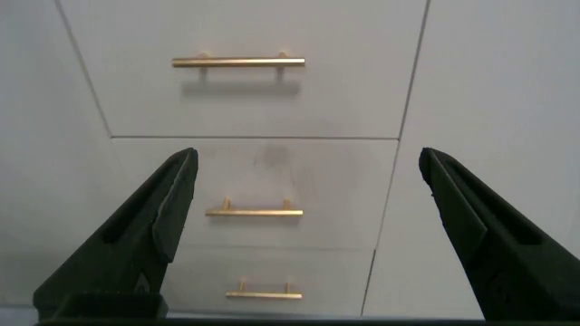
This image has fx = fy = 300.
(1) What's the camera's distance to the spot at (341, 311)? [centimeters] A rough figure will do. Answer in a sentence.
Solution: The distance between the lens and the spot at (341, 311) is 67 cm.
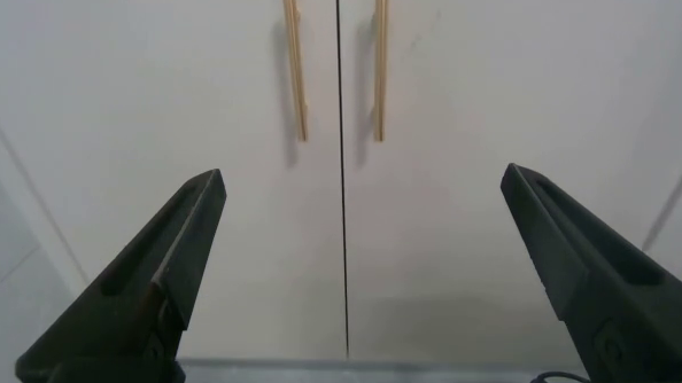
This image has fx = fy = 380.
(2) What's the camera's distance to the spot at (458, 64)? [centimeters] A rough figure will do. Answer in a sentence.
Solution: The distance between the lens and the spot at (458, 64) is 38 cm.
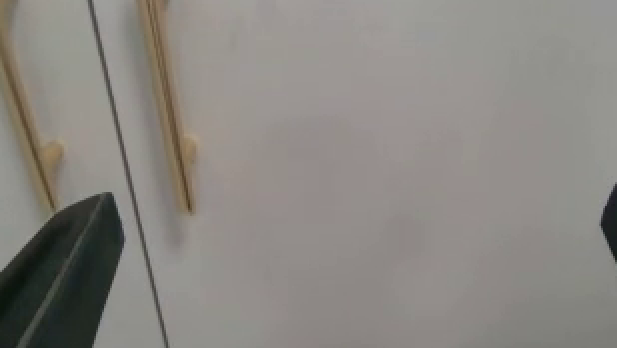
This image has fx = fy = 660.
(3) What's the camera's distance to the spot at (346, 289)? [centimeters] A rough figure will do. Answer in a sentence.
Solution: The distance between the lens and the spot at (346, 289) is 43 cm.
